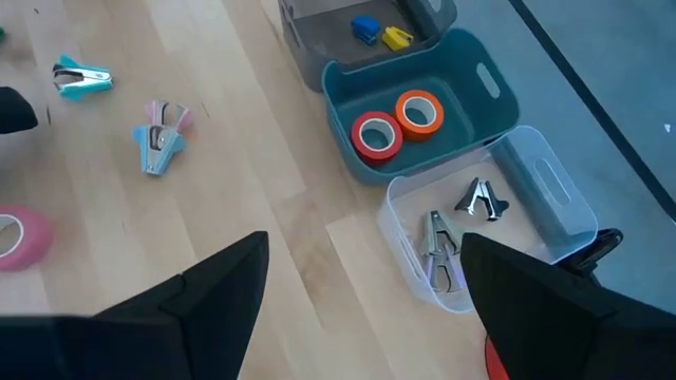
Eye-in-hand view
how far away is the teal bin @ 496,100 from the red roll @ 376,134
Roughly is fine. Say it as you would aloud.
one hundred forty-seven millimetres

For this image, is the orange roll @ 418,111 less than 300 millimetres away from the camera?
no

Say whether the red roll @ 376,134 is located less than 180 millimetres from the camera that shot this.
no

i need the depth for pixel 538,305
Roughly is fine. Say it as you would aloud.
seventy-three millimetres

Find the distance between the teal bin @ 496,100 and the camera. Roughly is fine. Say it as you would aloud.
four hundred four millimetres

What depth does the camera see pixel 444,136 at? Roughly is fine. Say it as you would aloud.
four hundred forty-two millimetres

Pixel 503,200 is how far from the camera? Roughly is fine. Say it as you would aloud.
four hundred twenty-six millimetres

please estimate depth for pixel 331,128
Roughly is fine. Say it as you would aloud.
four hundred nineteen millimetres

